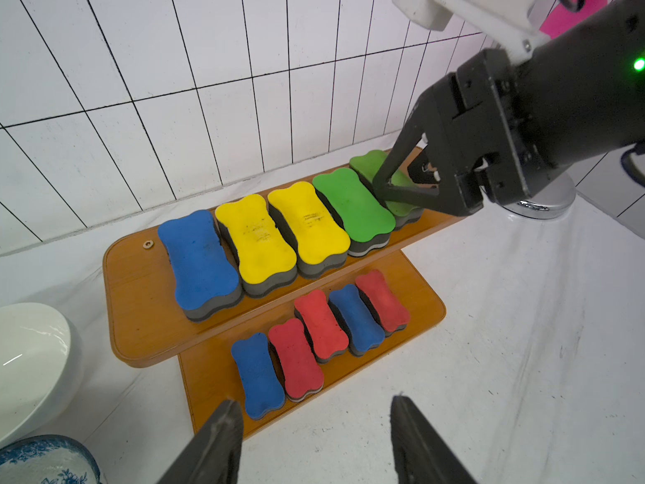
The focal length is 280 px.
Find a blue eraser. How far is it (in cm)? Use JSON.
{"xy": [265, 398], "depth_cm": 25.1}
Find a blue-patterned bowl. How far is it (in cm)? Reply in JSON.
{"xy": [44, 465], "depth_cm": 21.9}
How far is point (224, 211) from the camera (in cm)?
19.9
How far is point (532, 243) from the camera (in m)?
0.40
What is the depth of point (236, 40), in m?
0.35
